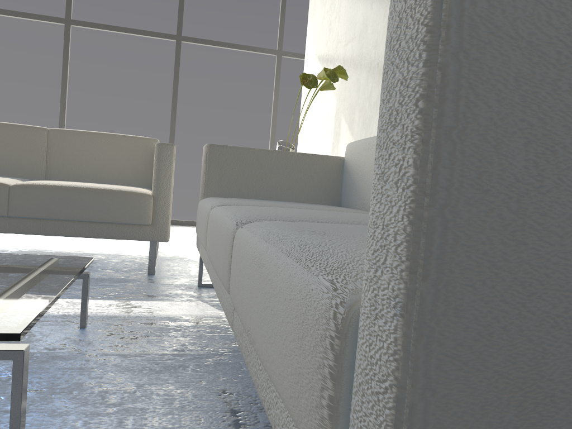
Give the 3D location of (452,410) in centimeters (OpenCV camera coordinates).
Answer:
(10, 11, 28)

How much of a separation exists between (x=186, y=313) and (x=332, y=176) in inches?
34.6

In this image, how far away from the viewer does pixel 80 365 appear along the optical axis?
3.65 feet

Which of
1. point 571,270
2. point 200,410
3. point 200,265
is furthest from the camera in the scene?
point 200,265

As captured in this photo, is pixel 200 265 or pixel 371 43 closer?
pixel 200 265

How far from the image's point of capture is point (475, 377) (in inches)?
11.2

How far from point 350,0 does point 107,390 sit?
8.51ft

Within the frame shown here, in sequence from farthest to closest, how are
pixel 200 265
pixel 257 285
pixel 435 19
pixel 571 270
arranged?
1. pixel 200 265
2. pixel 257 285
3. pixel 571 270
4. pixel 435 19

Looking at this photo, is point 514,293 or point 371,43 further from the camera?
point 371,43

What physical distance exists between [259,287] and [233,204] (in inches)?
36.6

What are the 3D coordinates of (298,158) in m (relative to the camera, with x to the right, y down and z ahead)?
(0.05, -0.24, 2.09)

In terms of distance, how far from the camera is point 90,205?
6.92 ft

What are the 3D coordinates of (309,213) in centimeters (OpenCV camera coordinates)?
(5, 0, 113)

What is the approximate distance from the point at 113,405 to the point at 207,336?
1.56ft

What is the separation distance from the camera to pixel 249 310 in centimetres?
65

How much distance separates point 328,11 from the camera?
10.9ft

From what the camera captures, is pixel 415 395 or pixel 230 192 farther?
pixel 230 192

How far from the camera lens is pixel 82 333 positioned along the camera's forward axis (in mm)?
1336

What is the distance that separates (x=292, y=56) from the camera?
15.9 feet

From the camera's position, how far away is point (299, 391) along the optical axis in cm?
42

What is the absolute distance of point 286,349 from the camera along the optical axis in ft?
1.51

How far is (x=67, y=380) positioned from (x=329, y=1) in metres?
2.97

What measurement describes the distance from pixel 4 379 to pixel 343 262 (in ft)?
2.93
